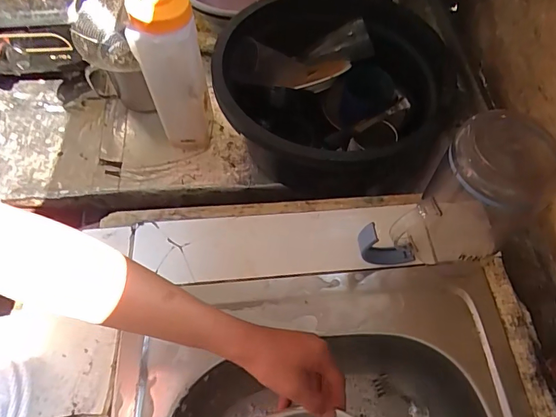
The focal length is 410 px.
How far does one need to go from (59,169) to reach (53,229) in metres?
0.538

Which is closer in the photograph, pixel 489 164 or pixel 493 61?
pixel 489 164

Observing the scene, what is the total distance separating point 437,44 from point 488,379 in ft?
2.008

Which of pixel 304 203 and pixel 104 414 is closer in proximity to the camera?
pixel 104 414

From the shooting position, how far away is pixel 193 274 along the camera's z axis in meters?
0.542

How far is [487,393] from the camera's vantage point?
1.495 feet

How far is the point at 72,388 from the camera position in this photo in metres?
0.477

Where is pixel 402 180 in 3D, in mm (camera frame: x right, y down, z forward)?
(246, -55, 790)

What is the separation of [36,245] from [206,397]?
0.274 metres

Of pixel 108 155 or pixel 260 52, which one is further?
pixel 108 155

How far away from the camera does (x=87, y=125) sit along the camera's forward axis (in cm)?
90.3

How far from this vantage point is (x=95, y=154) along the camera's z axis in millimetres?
863

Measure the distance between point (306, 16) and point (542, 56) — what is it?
1.555 ft

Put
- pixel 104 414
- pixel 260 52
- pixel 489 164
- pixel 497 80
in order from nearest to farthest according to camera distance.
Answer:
pixel 489 164 < pixel 104 414 < pixel 497 80 < pixel 260 52

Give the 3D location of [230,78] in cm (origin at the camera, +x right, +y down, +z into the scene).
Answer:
(-8.6, -24.4, 78.4)

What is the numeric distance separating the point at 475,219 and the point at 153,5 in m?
0.581

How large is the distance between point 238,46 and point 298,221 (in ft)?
1.225

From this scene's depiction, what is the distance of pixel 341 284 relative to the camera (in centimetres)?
53.1

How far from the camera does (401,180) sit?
2.570 feet

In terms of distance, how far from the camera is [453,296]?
1.699ft

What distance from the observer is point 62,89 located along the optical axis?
3.187 ft

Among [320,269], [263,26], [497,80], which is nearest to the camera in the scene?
[320,269]

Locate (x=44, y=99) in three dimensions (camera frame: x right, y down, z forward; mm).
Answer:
(-499, -237, 942)
